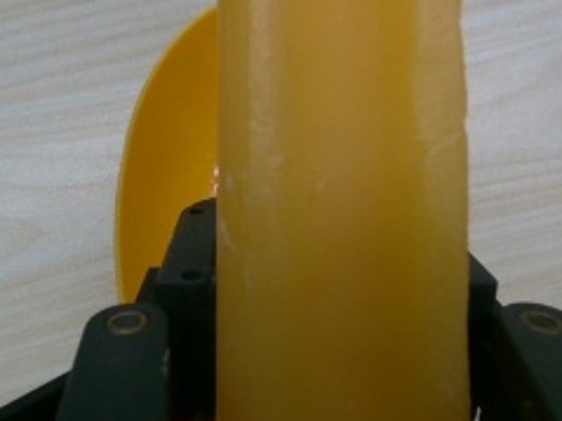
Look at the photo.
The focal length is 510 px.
Query: Can you see whether the spot at pixel (241, 346) or the spot at pixel (527, 102) is farther from the camera?
Result: Between the spot at pixel (241, 346) and the spot at pixel (527, 102), the object deeper in the scene is the spot at pixel (527, 102).
Query: Estimate the camera's range to the spot at pixel (537, 78). (in mm)
Result: The depth at the spot at pixel (537, 78) is 199 millimetres.
Query: Depth to the spot at pixel (320, 8), please. (in mm)
Result: By my estimate, the spot at pixel (320, 8) is 64 millimetres from the camera.
Query: I'm trying to figure out how much farther back the spot at pixel (135, 269) is than the spot at pixel (389, 226). Any idea? (in mm)
Result: The additional distance from the camera to the spot at pixel (135, 269), beyond the spot at pixel (389, 226), is 60 millimetres.
